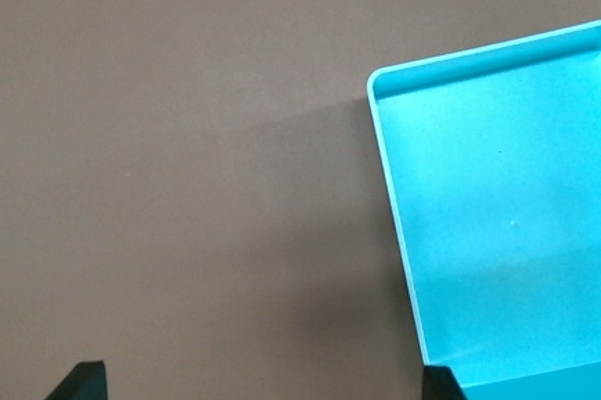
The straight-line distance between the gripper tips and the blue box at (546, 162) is 426 mm.
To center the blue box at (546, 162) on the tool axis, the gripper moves 243 mm to the right and 41 mm up.
